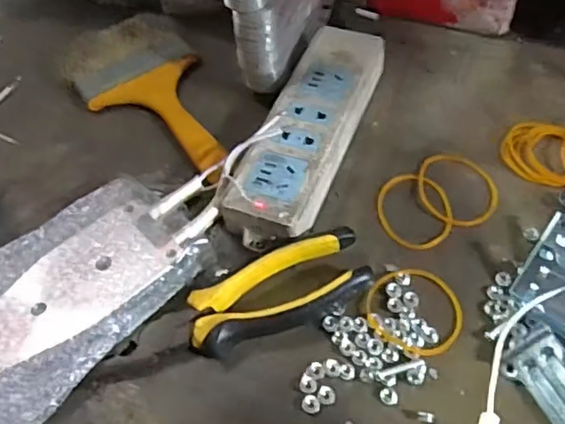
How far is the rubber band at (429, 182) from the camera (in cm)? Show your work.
Edges: (417, 190), (498, 190)
Real size: about 5.5 cm
Size in pixels = 498 - 417 = 81 px
Focal length: about 570 px
Distance from the camera = focal length * real size / size in pixels = 570 * 5.5 / 81 = 38.7 cm
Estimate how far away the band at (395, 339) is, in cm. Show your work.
Edges: (363, 312), (463, 312)
Real size: about 5.9 cm
Size in pixels = 463 - 363 = 100 px
Distance from the camera = focal length * real size / size in pixels = 570 * 5.9 / 100 = 33.6 cm
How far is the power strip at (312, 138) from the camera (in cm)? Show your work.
Edges: (348, 29), (250, 249)
Real size: about 16.9 cm
Size in pixels = sqrt((348 - 250)^2 + (249 - 29)^2) = 241 px
Distance from the camera = focal length * real size / size in pixels = 570 * 16.9 / 241 = 40.0 cm
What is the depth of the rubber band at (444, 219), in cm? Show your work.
Edges: (385, 182), (433, 247)
Real size: about 5.4 cm
Size in pixels = sqrt((433 - 385)^2 + (247 - 182)^2) = 81 px
Distance from the camera = focal length * real size / size in pixels = 570 * 5.4 / 81 = 38.0 cm
